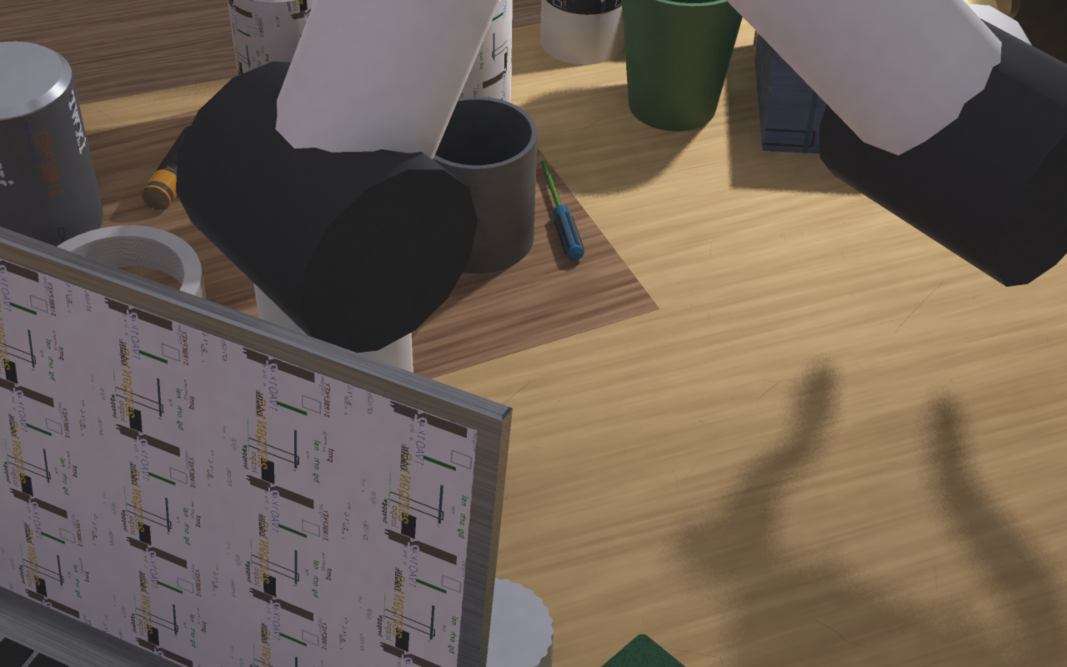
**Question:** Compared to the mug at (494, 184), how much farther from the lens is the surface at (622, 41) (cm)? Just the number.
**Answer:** 21.2

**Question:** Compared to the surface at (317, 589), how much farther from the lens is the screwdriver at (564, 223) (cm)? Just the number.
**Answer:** 30.9

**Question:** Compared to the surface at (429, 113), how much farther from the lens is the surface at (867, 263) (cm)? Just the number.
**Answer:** 31.0

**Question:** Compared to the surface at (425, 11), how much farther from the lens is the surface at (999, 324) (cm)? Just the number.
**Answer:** 29.9

